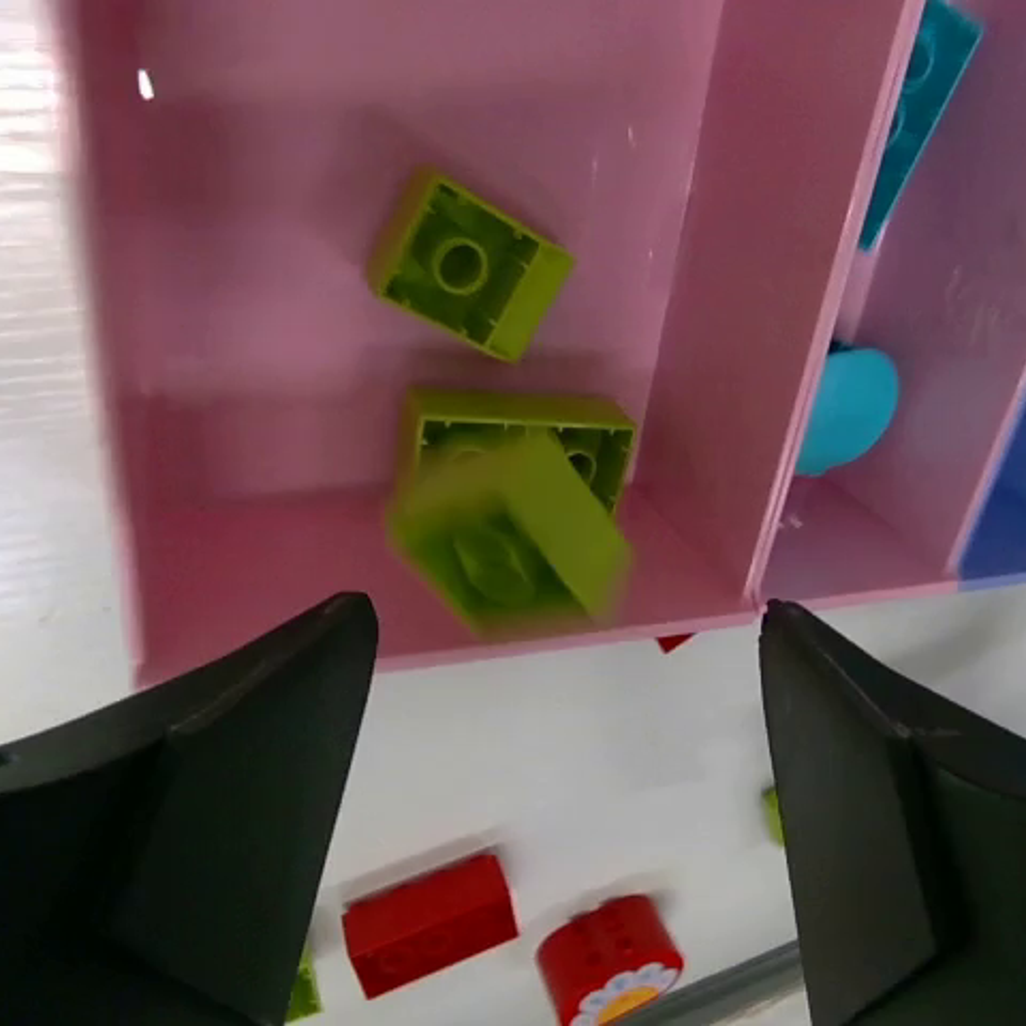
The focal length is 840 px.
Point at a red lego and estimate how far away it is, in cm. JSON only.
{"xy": [426, 920], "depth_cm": 31.9}
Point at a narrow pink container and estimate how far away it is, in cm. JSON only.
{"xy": [975, 321], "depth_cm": 23.9}
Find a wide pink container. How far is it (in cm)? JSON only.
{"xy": [227, 578], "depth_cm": 20.4}
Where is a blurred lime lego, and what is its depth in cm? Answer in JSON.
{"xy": [509, 535], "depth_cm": 20.7}
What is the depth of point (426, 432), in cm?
22.7
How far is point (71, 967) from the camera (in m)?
0.070
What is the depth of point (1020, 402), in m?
0.232
